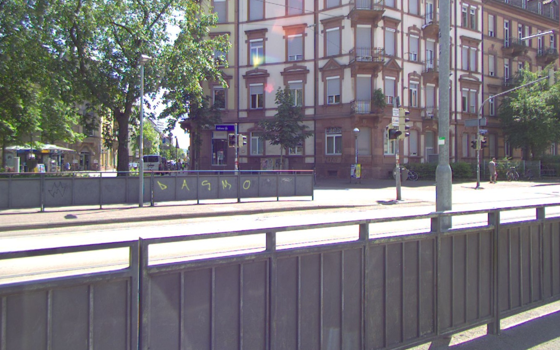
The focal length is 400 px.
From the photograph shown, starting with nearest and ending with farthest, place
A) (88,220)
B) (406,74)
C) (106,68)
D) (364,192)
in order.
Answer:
(88,220)
(364,192)
(106,68)
(406,74)

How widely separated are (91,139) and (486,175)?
55.5 metres

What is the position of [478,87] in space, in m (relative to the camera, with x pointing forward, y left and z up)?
(38.21, -18.10, 7.73)

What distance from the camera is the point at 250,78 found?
33439mm

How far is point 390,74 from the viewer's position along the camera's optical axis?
31553 millimetres

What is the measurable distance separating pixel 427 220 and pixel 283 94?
19.6 m

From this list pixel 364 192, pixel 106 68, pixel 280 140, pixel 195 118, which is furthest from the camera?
pixel 195 118

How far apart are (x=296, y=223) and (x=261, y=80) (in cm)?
2547

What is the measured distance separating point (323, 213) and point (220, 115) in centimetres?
2440

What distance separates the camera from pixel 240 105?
33844mm

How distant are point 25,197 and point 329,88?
81.6 ft

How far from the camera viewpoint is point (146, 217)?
9510mm

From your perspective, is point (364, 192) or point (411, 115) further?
point (411, 115)

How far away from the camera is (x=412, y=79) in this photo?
33.3 metres

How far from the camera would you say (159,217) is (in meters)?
9.64

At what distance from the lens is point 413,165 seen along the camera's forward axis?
1215 inches

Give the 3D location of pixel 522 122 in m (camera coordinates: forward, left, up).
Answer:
(34.95, -19.93, 4.23)

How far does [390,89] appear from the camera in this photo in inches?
1253

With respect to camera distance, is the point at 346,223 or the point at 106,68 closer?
the point at 346,223

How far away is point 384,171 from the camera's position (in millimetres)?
31099

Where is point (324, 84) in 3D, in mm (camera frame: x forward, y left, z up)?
(31444, -3400, 6766)

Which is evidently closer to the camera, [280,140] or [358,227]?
[358,227]

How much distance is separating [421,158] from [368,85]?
25.9ft
